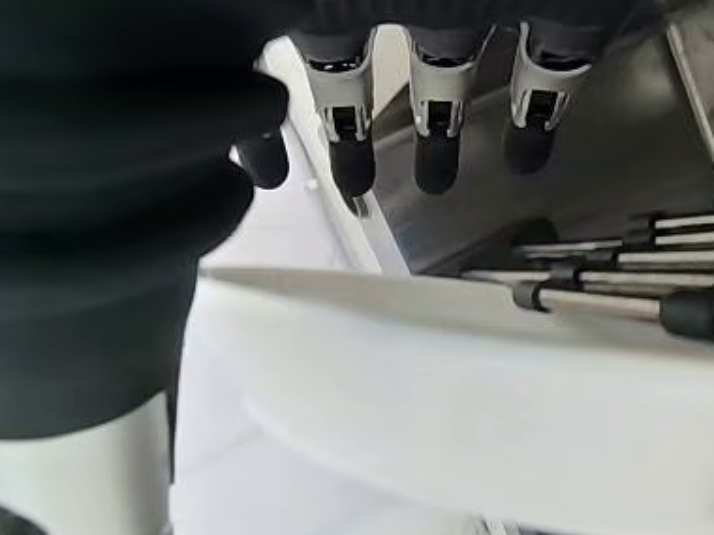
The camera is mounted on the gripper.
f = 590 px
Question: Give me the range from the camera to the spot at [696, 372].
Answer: 100 millimetres

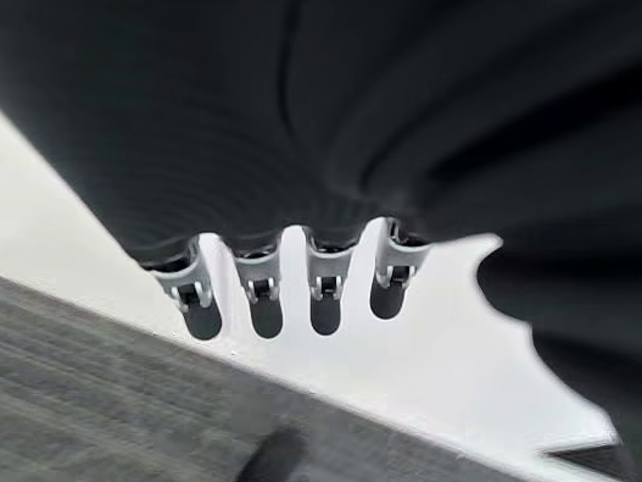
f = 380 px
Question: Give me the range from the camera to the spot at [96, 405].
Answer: 478 millimetres

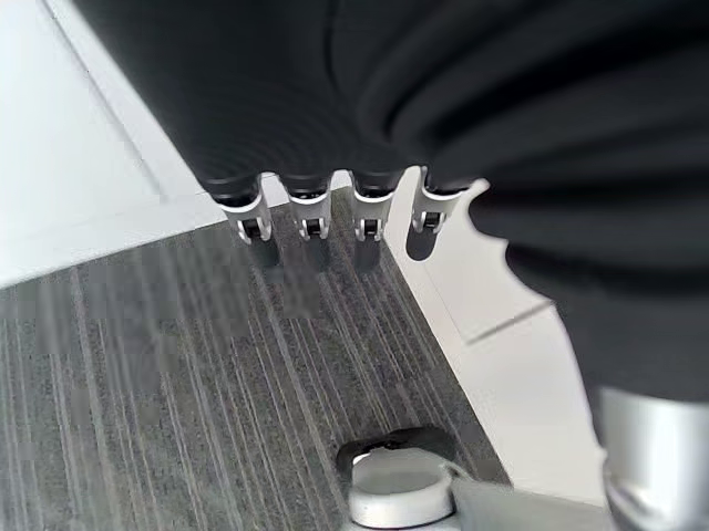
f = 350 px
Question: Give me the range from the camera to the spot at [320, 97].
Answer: 61 millimetres

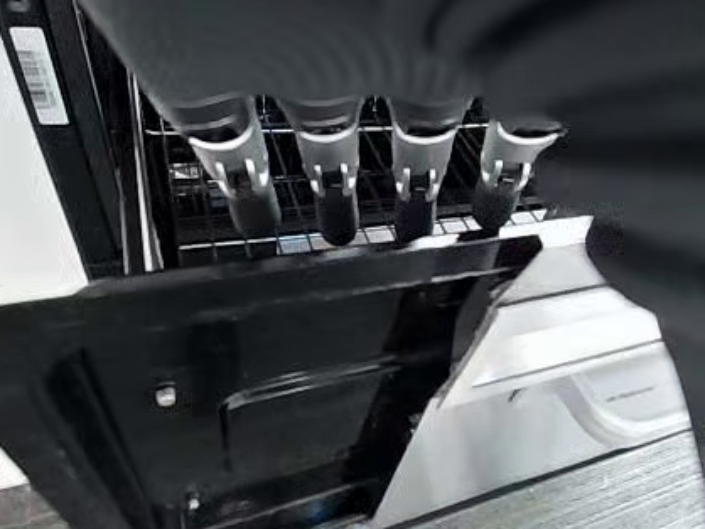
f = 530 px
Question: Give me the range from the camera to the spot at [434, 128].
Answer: 133 millimetres

